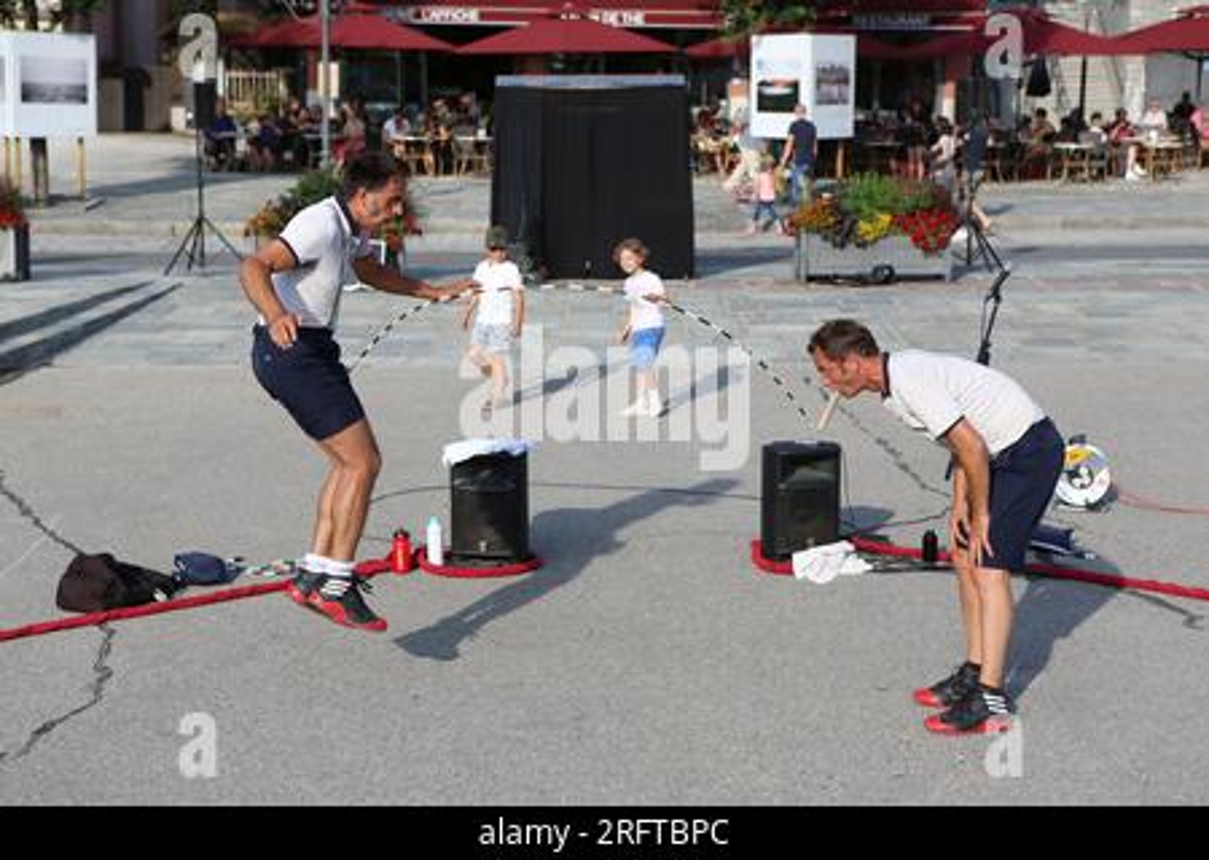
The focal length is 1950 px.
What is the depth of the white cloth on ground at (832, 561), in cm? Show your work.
Edges: (793, 576), (865, 558)
Actual size ≈ 34.4 cm
Size in pixels = √((865 - 793)² + (576 - 558)²) = 74 px
Depth = focal length · actual size / size in pixels = 1950 · 34.4 / 74 = 906.5 cm
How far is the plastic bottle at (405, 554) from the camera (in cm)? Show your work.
Edges: (403, 529), (408, 572)
Actual size ≈ 20.6 cm
Size in pixels = √((408 - 403)² + (572 - 529)²) = 43 px
Depth = focal length · actual size / size in pixels = 1950 · 20.6 / 43 = 934.2 cm
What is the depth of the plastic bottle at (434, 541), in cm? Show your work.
Edges: (432, 516), (436, 567)
Actual size ≈ 24.2 cm
Size in pixels = √((436 - 432)² + (567 - 516)²) = 51 px
Depth = focal length · actual size / size in pixels = 1950 · 24.2 / 51 = 925.3 cm
